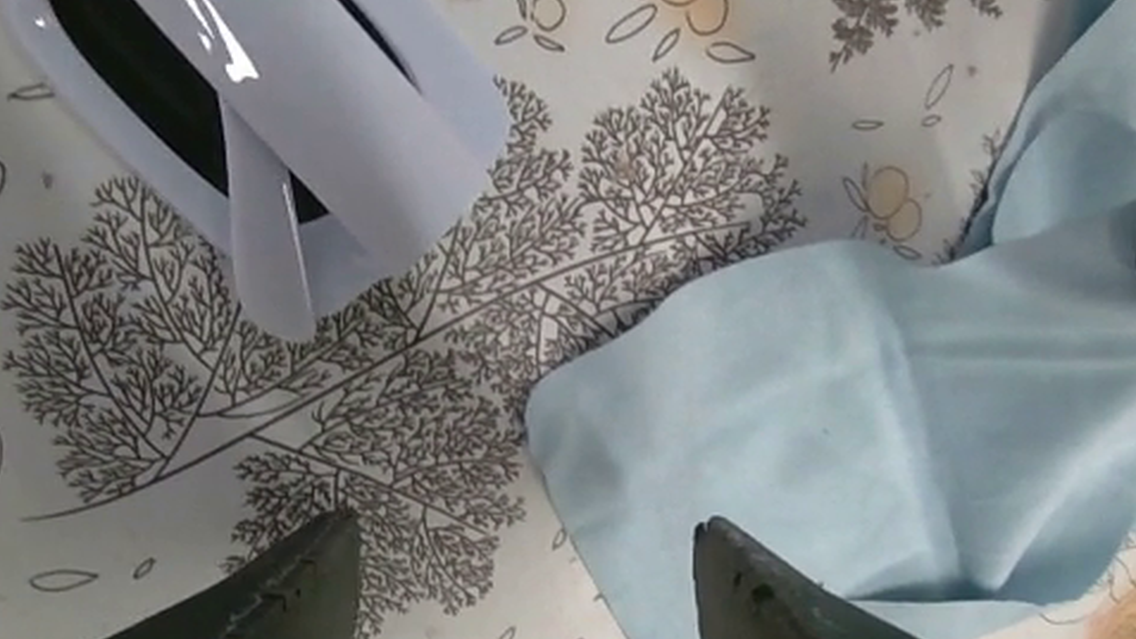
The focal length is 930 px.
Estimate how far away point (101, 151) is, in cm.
12.4
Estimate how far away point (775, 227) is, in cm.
17.1
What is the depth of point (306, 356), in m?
0.143
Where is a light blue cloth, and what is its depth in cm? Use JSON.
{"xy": [946, 442], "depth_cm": 19.5}
